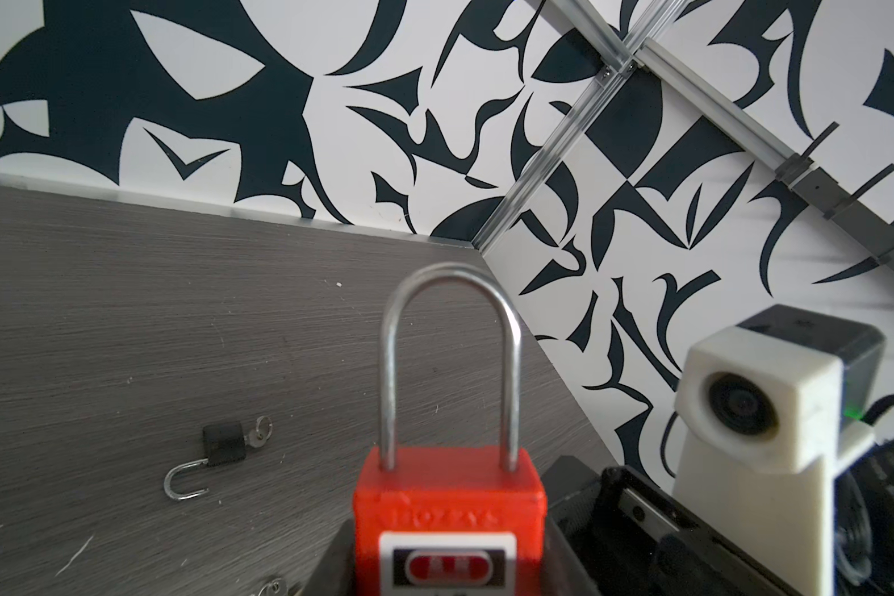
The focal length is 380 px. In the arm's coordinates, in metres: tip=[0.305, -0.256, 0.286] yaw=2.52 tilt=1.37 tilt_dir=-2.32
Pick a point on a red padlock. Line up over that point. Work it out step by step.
Red padlock: at (450, 507)
Going straight down, the gripper lands at: (441, 546)
Gap right in the image ≈ -0.013 m (measured parallel to the ground, though from here the point appears right of the landing spot)
Gap up in the image ≈ -0.003 m
Image right, in the arm's axes = (cos(yaw), sin(yaw)) = (cos(2.52), sin(2.52)) = (-0.813, 0.582)
Image up, in the arm's axes = (-sin(yaw), cos(yaw)) = (-0.582, -0.813)
Move = gap right × image right + gap up × image up = -0.013 × (-0.813, 0.582) + (-0.003) × (-0.582, -0.813) = (0.012, -0.005) m
Target = tip + move = (0.305, -0.256) + (0.012, -0.005) = (0.317, -0.261) m
Distance to move = √(0.012² + (-0.005)²) = 0.013 m
Lined up to begin with (within 0.02 m)? 0.013 < 0.02, so yes
